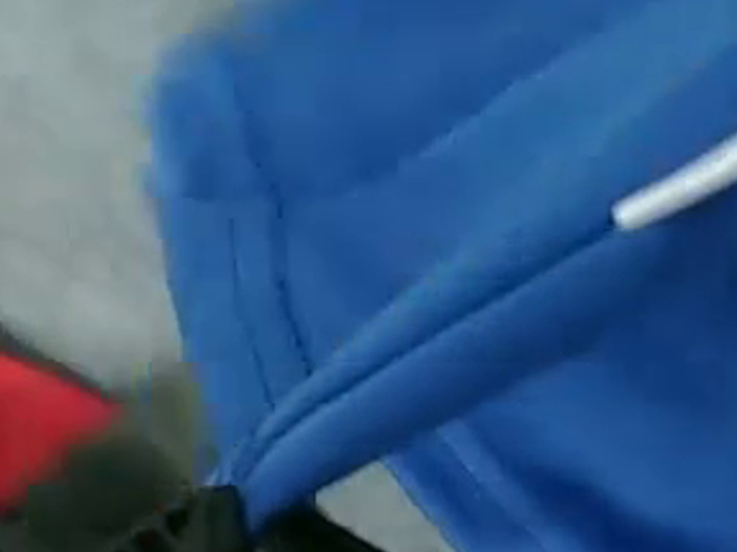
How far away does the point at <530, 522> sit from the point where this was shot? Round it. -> 0.20m
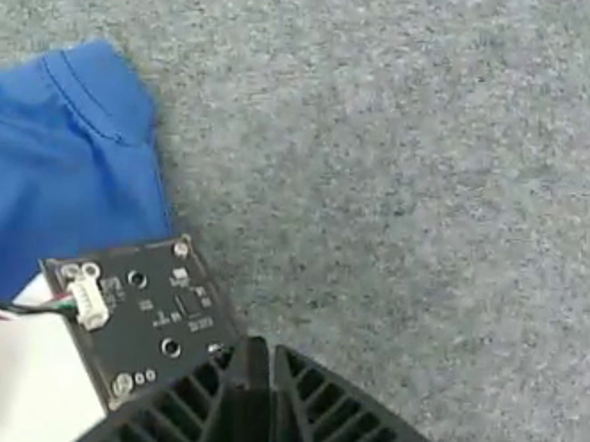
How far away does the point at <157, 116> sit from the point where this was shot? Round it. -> 0.34m
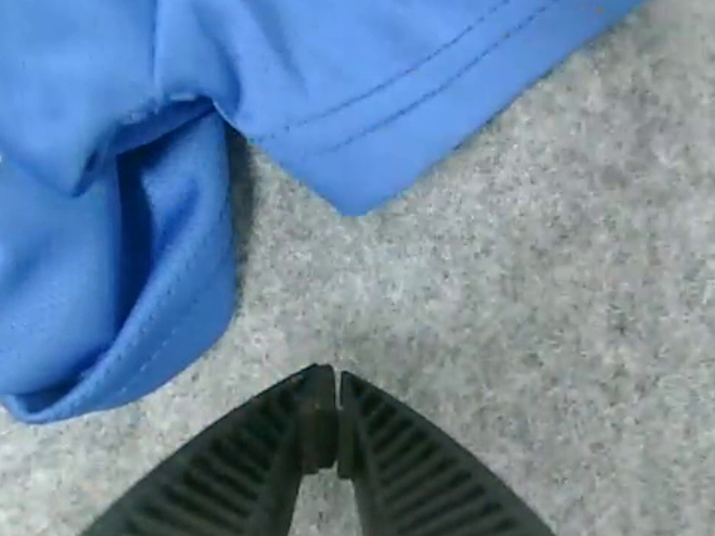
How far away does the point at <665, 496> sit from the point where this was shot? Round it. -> 0.14m
